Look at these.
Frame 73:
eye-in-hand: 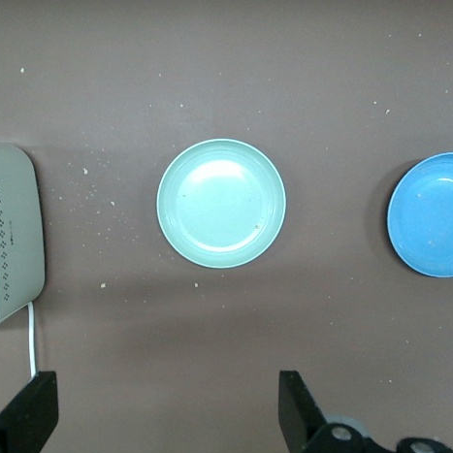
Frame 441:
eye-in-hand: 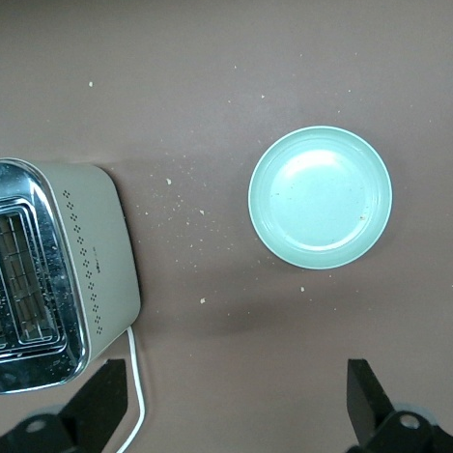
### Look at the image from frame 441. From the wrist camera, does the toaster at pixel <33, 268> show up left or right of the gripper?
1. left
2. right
1

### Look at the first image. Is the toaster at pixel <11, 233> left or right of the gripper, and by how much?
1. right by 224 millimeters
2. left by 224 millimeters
2

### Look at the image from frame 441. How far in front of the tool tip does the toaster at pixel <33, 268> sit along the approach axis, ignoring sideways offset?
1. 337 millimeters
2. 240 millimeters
2

